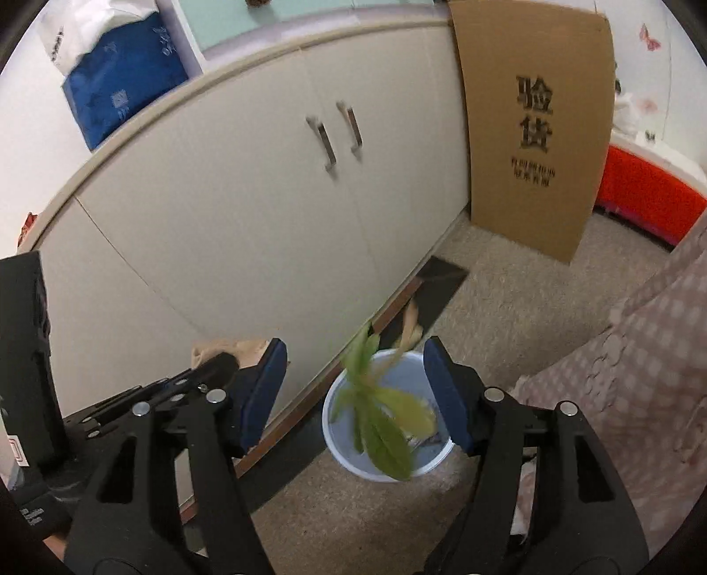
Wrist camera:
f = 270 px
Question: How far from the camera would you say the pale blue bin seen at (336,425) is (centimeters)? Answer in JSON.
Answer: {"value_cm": 46.0}

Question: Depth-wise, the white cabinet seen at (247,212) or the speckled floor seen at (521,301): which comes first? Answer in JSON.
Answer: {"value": "white cabinet"}

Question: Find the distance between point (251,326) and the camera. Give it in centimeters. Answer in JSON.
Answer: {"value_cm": 46.8}

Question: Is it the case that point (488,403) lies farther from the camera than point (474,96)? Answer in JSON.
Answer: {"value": false}

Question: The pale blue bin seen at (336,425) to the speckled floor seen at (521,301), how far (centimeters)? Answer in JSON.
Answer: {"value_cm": 64.6}

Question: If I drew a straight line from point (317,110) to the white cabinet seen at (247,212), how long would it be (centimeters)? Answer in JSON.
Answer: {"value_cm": 19.9}

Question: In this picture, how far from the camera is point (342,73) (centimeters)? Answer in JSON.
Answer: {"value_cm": 37.5}

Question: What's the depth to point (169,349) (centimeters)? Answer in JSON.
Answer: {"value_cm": 35.5}

